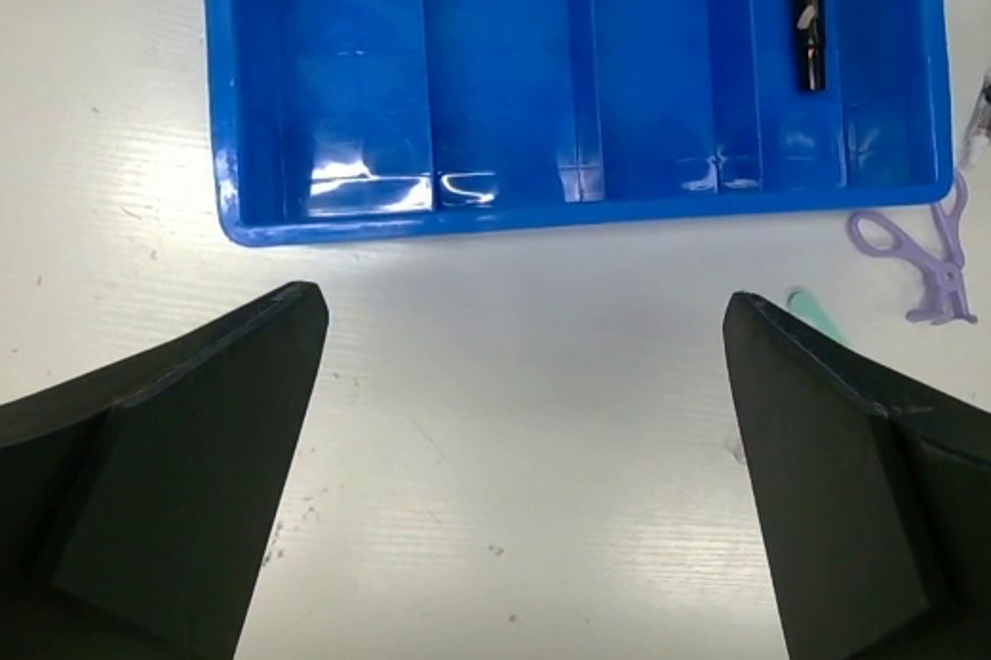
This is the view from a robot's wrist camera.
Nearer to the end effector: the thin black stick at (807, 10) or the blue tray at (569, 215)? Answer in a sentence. The jaws are nearer to one of the blue tray at (569, 215) and the thin black stick at (807, 10), namely the blue tray.
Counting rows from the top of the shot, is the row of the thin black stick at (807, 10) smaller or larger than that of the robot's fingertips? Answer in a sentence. The row number is smaller for the thin black stick at (807, 10).
